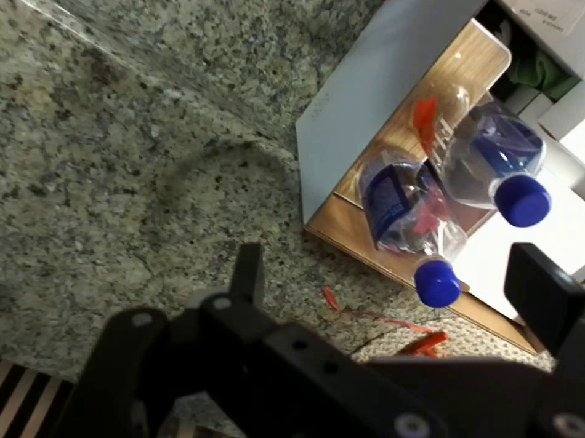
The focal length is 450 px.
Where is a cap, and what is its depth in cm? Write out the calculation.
Position in the image: (438, 289)
Opposite edges: (429, 261), (444, 306)
Span in pixels = √((444 − 429)² + (306 − 261)²) = 47 px
Real span ≈ 3.3 cm
Distance from the camera = focal length × real span / span in pixels = 450 × 3.3 / 47 = 31.6 cm
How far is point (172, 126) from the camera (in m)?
0.479
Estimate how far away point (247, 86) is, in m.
0.575
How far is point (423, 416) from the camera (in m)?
0.071
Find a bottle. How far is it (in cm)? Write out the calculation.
Position in the image: (416, 230)
Opposite edges: (377, 248), (448, 209)
Span in pixels = √((448 − 377)² + (248 − 209)²) = 81 px
Real span ≈ 6.6 cm
Distance from the camera = focal length × real span / span in pixels = 450 × 6.6 / 81 = 36.7 cm
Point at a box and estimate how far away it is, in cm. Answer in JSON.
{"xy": [584, 26], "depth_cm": 37.0}
